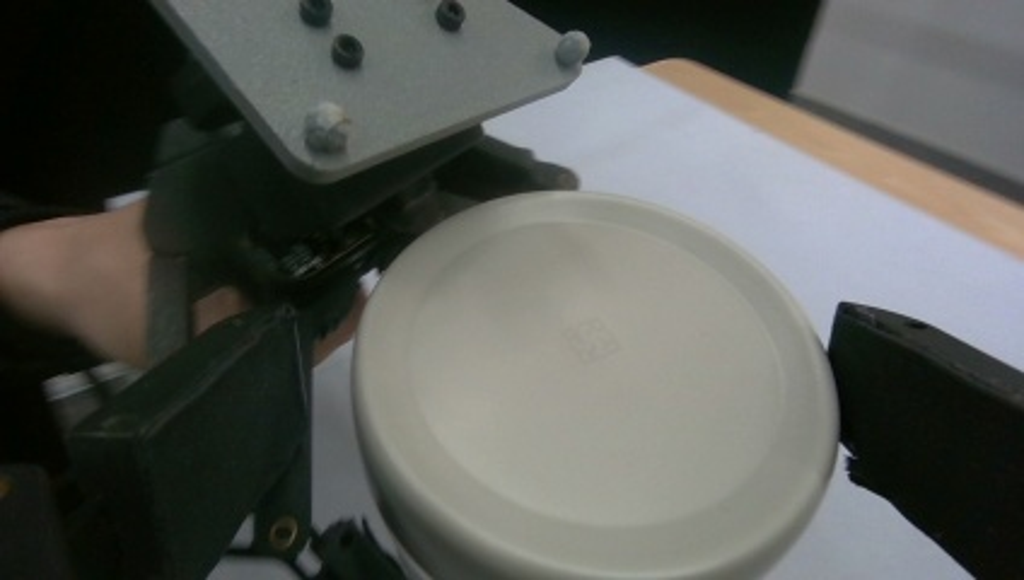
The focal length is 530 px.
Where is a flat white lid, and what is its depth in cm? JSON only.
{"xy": [592, 373], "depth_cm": 7.7}
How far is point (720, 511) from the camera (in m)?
0.065
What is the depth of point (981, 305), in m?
0.306
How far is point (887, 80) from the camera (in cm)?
158.2
